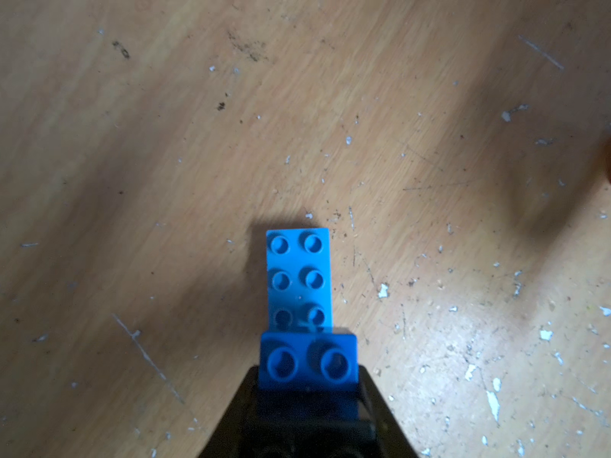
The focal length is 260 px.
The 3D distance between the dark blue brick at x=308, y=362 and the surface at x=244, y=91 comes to 0.138 m.
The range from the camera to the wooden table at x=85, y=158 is 0.145 m.
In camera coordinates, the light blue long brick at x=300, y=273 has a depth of 0.111 m.
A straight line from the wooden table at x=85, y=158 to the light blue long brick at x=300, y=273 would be 0.140 m long.
